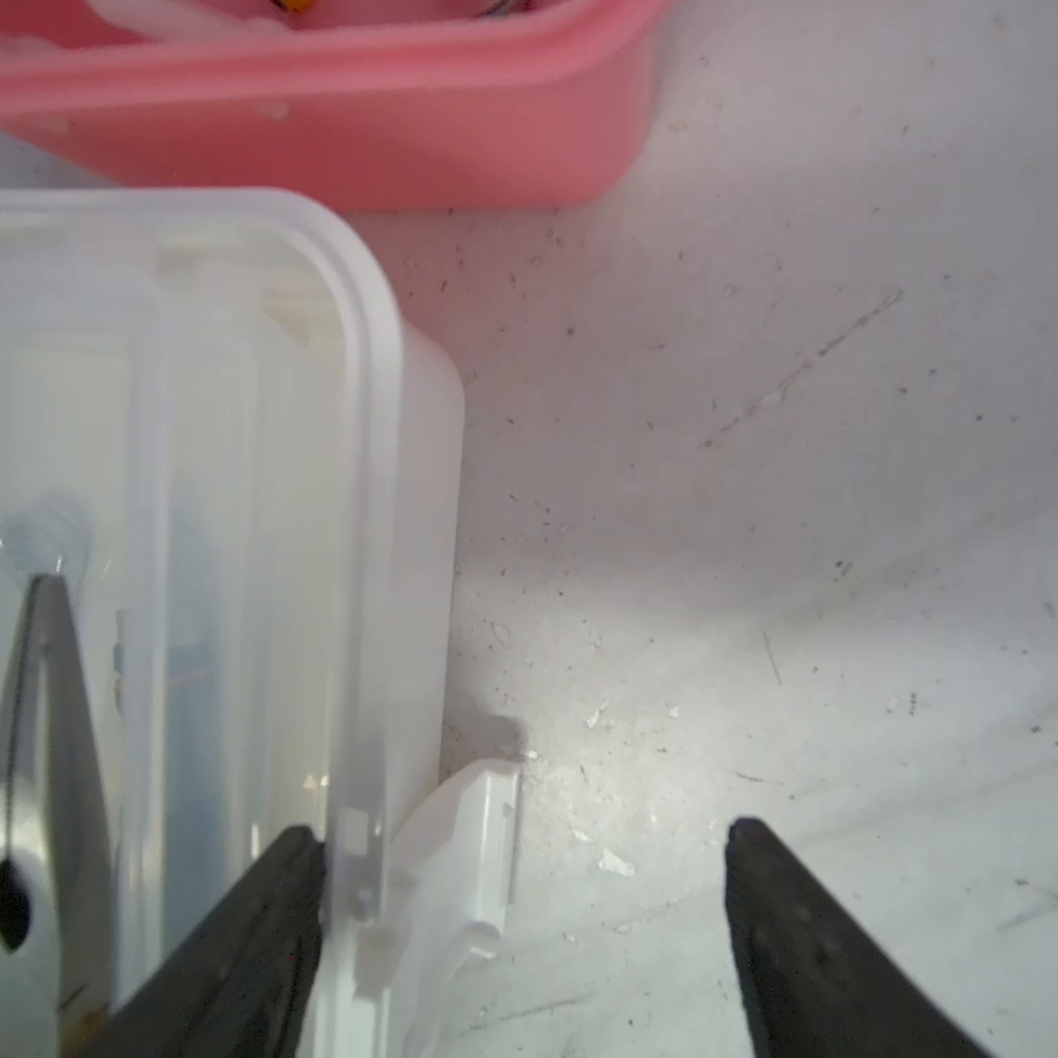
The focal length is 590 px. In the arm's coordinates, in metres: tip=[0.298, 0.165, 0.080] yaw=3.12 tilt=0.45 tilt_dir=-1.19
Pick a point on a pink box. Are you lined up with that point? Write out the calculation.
Pink box: pixel (486, 112)
Where the gripper would land: (570, 708)
Offset right in the image ~ -0.009 m
Offset up in the image ~ 0.115 m
Image right, in the arm's axes = (cos(yaw), sin(yaw)) = (cos(3.12), sin(3.12)) = (-1.000, 0.022)
Image up, in the arm's axes = (-sin(yaw), cos(yaw)) = (-0.022, -1.000)
Move = offset right * image right + offset up * image up = -0.009 * (-1.000, 0.022) + 0.115 * (-0.022, -1.000) = (0.006, -0.115) m
New position = tip + move = (0.298, 0.165) + (0.006, -0.115) = (0.304, 0.050) m
Distance to move = sqrt(0.006**2 + (-0.115)**2) = 0.115 m
Lined up (within 0.02 m)? 0.115 >= 0.02, so no
